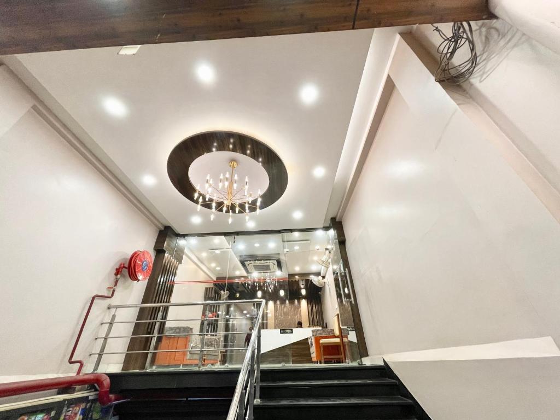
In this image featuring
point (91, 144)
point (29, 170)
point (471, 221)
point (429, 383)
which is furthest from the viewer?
point (91, 144)

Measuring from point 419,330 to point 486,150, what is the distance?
5.98 ft

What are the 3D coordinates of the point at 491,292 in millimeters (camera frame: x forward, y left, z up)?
(1406, -1343, -526)

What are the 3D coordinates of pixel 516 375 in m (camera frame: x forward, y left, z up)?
(1.22, -1.31, -0.92)

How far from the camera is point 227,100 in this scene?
2516 mm

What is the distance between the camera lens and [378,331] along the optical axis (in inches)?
127

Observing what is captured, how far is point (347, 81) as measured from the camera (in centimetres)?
235

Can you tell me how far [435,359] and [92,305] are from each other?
4.10 meters

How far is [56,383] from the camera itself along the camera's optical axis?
1.99 meters

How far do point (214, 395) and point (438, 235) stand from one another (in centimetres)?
312

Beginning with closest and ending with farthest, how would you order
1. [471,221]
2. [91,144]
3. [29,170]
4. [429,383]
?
[471,221]
[429,383]
[29,170]
[91,144]

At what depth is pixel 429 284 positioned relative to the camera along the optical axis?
2.01 meters

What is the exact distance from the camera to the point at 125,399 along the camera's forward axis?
9.06 ft

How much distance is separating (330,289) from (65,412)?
5.61 meters

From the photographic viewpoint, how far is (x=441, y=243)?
185 cm

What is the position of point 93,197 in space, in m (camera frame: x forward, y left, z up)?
(3.25, 2.74, 0.19)

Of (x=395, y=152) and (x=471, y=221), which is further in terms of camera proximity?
(x=395, y=152)

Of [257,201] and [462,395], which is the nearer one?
[462,395]

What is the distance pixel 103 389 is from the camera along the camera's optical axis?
2.44 m

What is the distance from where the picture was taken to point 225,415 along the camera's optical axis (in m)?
2.69

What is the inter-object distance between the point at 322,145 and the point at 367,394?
3083mm

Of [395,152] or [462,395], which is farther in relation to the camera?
[395,152]

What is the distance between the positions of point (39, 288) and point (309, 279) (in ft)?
19.4
